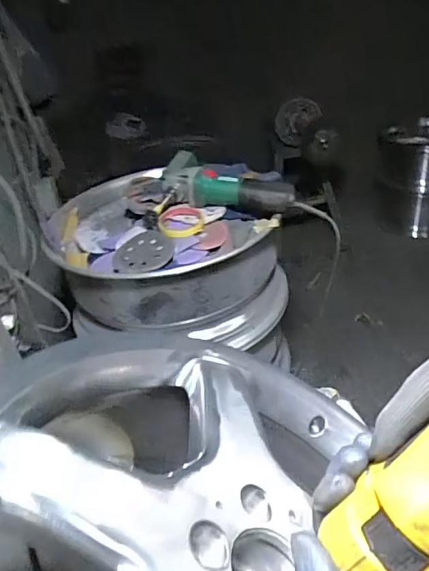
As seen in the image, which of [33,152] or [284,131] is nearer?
[33,152]

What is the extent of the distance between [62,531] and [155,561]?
0.065 meters

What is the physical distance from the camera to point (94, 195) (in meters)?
1.078

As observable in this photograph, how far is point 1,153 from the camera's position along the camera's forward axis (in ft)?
3.557

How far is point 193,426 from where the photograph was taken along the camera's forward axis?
0.468 metres

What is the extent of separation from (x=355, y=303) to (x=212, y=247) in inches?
63.53

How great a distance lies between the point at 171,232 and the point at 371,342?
3.412 ft

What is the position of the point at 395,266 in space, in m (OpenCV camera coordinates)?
(0.871, -0.090, 2.188)

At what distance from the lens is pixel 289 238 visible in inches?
75.25

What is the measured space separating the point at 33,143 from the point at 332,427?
38.97 inches

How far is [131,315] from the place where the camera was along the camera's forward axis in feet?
2.754

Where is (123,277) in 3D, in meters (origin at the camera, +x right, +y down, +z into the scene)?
(-0.155, -0.015, 0.777)

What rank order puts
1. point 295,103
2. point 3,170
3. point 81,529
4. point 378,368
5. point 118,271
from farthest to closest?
1. point 295,103
2. point 378,368
3. point 3,170
4. point 118,271
5. point 81,529

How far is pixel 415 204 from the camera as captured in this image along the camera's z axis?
2.063m

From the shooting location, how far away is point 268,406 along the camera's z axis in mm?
552

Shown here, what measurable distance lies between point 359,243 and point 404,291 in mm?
373

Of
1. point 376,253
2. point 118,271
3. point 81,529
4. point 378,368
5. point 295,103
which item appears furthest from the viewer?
point 376,253

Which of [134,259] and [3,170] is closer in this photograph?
[134,259]

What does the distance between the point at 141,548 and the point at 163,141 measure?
4.963 ft

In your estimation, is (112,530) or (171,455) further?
(171,455)

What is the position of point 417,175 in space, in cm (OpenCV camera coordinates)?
(87.9, -47.7, 197.7)

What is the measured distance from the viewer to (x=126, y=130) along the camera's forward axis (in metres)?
1.879

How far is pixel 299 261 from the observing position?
78.62 inches
